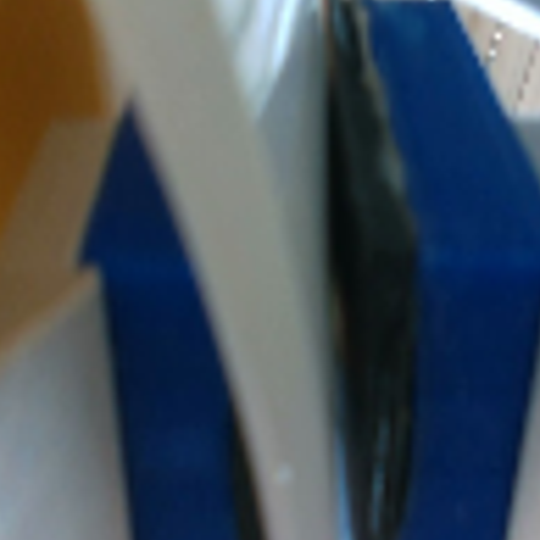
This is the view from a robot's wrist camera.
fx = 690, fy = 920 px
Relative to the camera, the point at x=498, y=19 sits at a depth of 29.1 cm.
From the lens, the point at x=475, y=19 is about 29.4 cm away.
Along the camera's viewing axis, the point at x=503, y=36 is 29.5 cm out.
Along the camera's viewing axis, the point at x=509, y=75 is 30.0 cm out.
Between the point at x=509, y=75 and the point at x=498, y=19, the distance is 2.0 cm.
